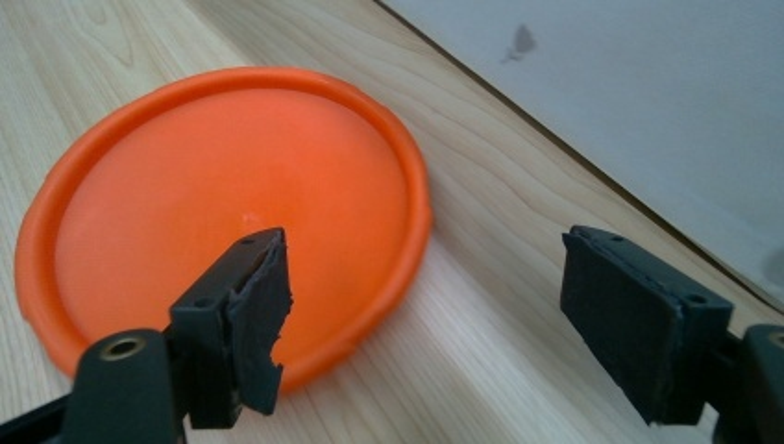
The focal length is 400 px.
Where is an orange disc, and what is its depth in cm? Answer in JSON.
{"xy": [252, 150], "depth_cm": 18.5}
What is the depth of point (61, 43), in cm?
23.2
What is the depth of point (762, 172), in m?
0.128
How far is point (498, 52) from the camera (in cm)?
18.8
